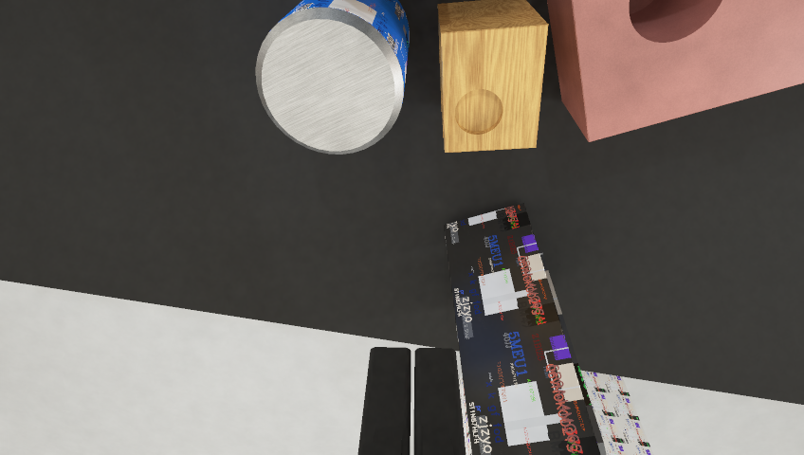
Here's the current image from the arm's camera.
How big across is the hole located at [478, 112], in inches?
1.1
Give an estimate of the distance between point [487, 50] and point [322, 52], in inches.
3.5
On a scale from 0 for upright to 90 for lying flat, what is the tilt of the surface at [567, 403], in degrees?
11
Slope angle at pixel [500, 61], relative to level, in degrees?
0
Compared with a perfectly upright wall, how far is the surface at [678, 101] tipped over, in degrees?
90
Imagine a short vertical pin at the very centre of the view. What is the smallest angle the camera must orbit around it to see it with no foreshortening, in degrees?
53
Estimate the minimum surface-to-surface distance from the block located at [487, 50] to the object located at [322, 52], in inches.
0.8
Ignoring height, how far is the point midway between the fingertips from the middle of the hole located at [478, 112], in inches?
1.4
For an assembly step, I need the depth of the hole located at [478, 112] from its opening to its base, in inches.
0.2
